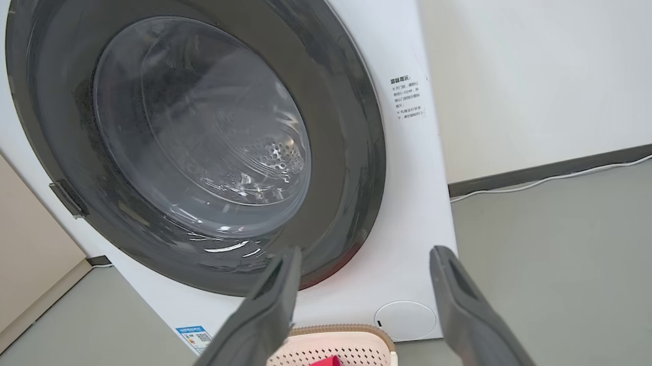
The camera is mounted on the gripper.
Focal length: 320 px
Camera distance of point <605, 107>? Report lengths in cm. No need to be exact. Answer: ~74 cm
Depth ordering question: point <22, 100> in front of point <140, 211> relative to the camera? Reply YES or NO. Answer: YES
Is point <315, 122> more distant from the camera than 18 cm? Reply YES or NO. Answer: YES
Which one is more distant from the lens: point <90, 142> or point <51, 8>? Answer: Point <90, 142>
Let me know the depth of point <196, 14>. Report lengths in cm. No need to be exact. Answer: ~35 cm
